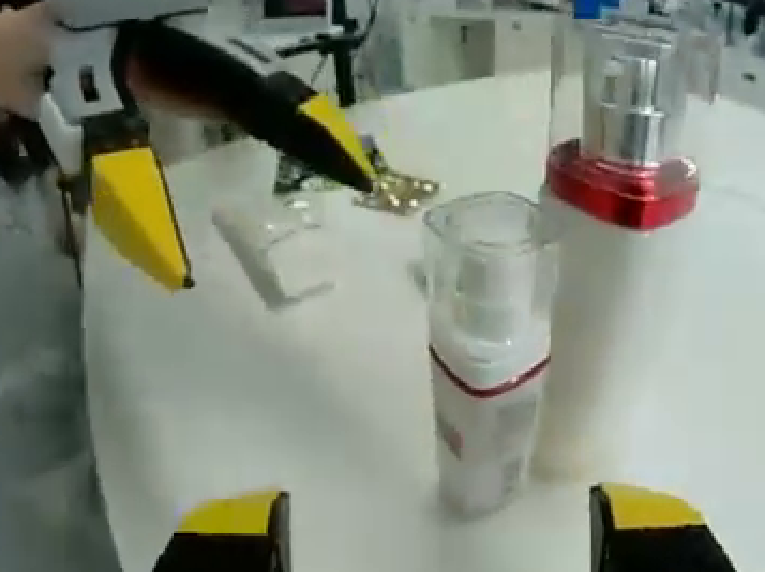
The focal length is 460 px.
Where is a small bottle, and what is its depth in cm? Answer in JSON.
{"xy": [487, 358], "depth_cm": 11.1}
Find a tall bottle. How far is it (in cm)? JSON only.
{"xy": [620, 251], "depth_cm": 11.0}
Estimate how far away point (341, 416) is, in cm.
21.1
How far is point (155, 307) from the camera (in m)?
0.287
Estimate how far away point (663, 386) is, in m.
0.214
